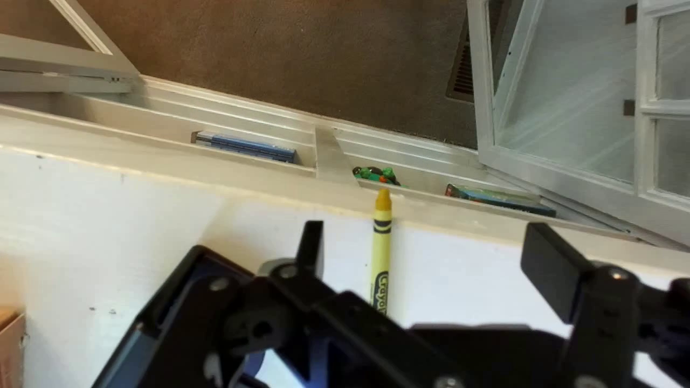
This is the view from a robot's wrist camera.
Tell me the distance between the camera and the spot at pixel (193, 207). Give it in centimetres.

18.4 cm

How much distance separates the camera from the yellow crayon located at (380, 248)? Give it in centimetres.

19.1 cm

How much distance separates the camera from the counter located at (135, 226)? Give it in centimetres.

18.3 cm

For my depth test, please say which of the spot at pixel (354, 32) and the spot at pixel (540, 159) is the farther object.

the spot at pixel (354, 32)

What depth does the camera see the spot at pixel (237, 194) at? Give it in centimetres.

18.5 cm

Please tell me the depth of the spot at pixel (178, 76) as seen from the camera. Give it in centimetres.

116.0 cm

